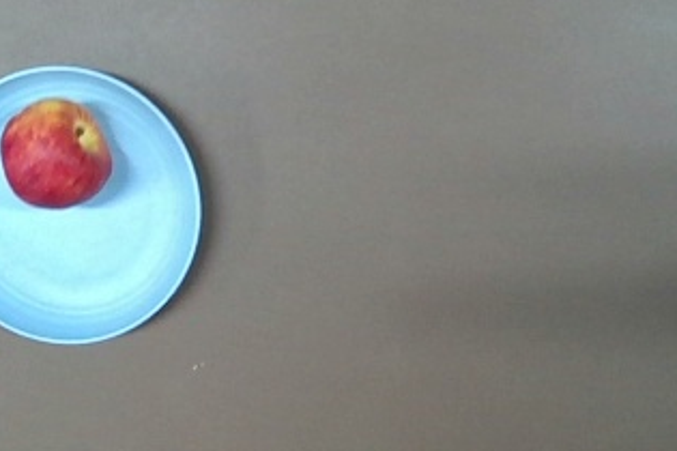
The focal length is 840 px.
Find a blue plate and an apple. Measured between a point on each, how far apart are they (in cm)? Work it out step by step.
Blue plate: at (82, 273), depth ~ 62.2 cm
Apple: at (52, 149), depth ~ 50.3 cm
Gap in the image plane ~ 8.1 cm
Depth gap = 62.2 - 50.3 = 11.9 cm
Total distance = sqrt(gap in the image plane**2 + depth gap**2) = sqrt(8.1**2 + 11.9**2) = 14.4 cm
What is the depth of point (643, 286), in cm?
60.4
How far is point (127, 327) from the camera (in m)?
0.608
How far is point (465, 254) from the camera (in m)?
0.609
